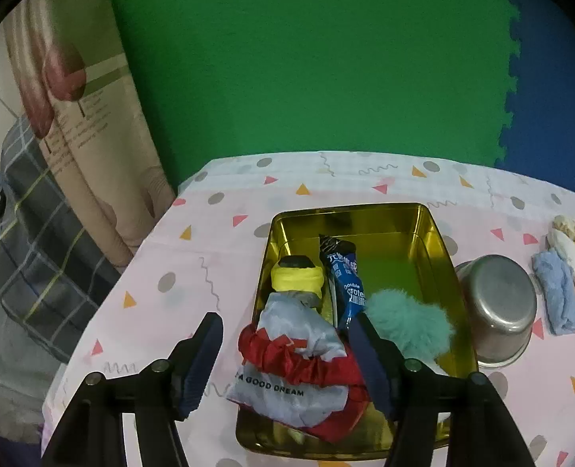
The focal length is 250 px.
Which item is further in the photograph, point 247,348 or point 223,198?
point 223,198

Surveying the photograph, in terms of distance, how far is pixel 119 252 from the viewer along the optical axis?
1.401ft

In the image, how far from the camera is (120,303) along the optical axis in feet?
0.933

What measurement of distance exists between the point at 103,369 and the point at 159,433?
0.957 feet

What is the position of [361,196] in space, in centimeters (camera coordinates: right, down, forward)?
(10.6, -5.5, 34.3)

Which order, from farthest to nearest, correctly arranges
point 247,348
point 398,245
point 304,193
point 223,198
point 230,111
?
point 230,111 → point 223,198 → point 304,193 → point 398,245 → point 247,348

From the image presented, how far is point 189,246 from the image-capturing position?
1.112 feet

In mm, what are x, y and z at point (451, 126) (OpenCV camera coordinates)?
(290, -198, 333)

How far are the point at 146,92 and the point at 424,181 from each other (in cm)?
63.0

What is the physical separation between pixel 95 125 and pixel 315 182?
1.305ft

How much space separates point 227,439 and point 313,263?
206 mm

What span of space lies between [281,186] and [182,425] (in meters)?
0.362

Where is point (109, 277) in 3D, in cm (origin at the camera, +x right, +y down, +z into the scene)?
(-55.7, 12.5, 60.7)

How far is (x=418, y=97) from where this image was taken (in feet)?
1.072

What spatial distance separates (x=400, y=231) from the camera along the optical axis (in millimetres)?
273

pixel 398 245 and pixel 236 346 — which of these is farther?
pixel 398 245

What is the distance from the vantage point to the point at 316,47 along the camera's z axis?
0.323m

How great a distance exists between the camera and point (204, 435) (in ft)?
0.509

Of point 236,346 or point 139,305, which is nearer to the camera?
point 236,346

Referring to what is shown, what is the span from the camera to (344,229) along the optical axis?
0.937ft

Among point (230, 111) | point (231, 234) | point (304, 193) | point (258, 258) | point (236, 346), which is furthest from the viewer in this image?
point (230, 111)

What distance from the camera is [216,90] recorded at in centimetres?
42.6

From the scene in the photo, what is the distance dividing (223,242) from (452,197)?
0.342 m
